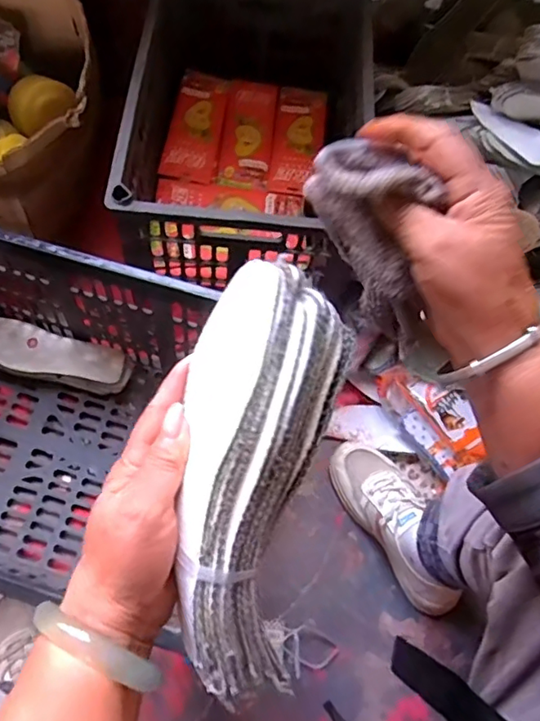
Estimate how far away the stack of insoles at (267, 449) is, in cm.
28.7
